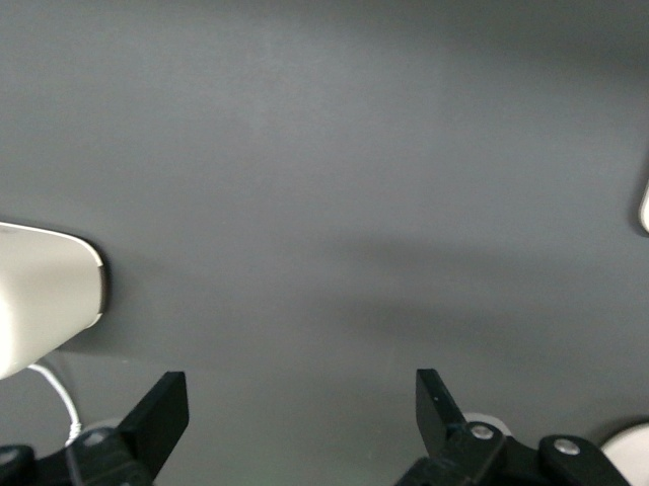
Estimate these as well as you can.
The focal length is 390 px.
Question: i need the depth for the spot at pixel (551, 289)
Measure in centimetres. Roughly is fine. Format: JSON
Answer: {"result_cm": 51}

Question: i need the depth for the spot at pixel (105, 332)
Measure in centimetres. Roughly is fine. Format: JSON
Answer: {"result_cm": 57}

Question: how far the spot at pixel (151, 95) from the spot at pixel (17, 128)
Measure in centimetres. Roughly is fine. Format: JSON
Answer: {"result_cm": 19}

Question: Estimate depth: the spot at pixel (596, 285). Measure in centimetres. Roughly is fine. Format: JSON
Answer: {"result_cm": 51}

Question: So how far away from us is the spot at pixel (271, 397) in this picture (centimetres)? Roughly is fine. Format: JSON
Answer: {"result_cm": 58}

